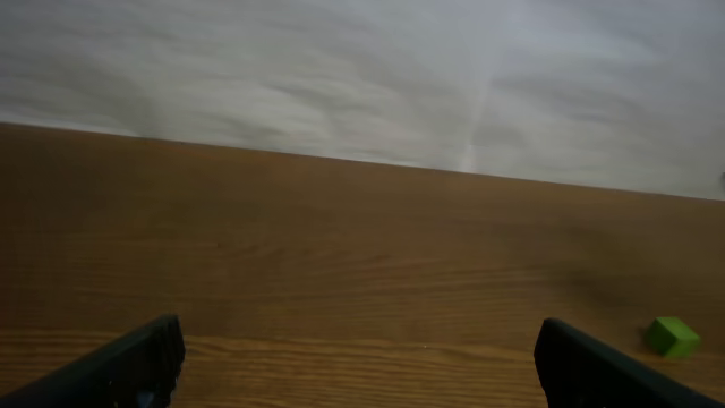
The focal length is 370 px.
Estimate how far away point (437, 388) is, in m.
0.285
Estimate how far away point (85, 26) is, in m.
0.528
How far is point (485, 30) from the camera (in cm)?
56.0
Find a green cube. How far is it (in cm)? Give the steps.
Location: (673, 337)
Edge pixels: (659, 354), (683, 322)
Size in the image = sqrt((683 - 659)^2 + (354 - 322)^2) = 40 px
Physical size ≈ 4.0 cm
Depth = focal length * physical size / size in the image = 370 * 4.0 / 40 = 37.0 cm
